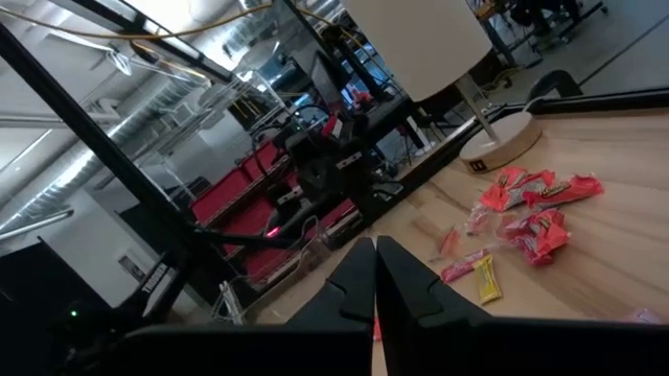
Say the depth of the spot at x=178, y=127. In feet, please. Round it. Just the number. 12
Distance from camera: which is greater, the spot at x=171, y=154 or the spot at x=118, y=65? spot at x=171, y=154
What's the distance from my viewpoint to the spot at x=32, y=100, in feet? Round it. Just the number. 9
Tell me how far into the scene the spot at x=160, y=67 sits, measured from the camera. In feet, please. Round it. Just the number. 11
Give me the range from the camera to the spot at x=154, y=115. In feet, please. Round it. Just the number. 12
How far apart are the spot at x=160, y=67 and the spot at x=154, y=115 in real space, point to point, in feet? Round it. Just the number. 2
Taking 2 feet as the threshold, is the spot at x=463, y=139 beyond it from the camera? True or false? True
